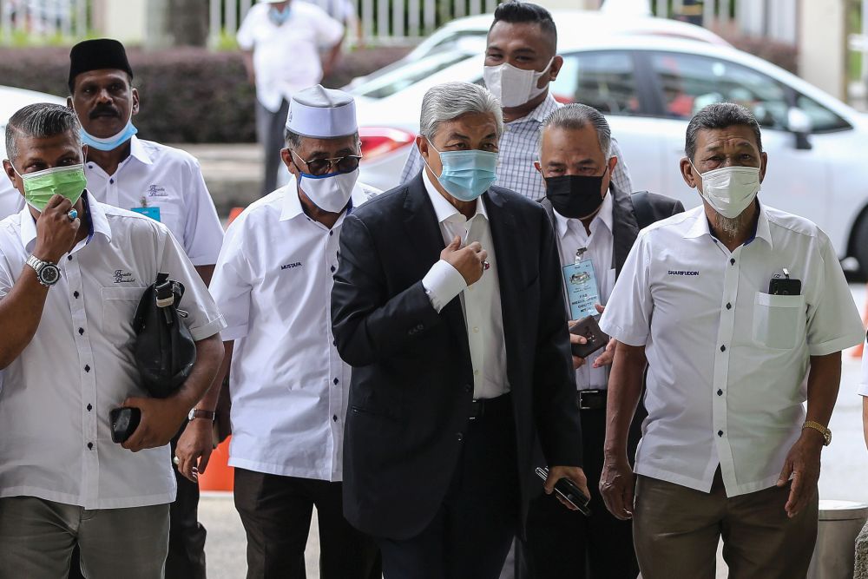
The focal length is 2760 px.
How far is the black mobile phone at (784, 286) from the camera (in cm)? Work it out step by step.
Edges: (768, 284), (801, 285)
Actual size parallel to the image plane ≈ 9.5 cm
Apparent size = √((801 − 768)² + (285 − 284)²) = 33 px
Depth = focal length × actual size / apparent size = 2760 × 9.5 / 33 = 794.5 cm
